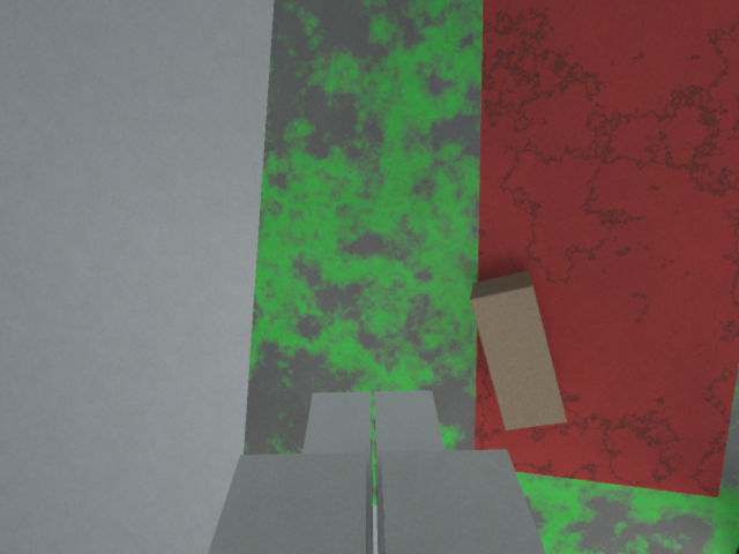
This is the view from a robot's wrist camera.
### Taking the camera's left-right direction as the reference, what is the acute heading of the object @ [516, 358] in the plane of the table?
~73 degrees

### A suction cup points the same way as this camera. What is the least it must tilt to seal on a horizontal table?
~20 degrees

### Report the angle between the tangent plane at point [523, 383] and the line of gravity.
~90 degrees

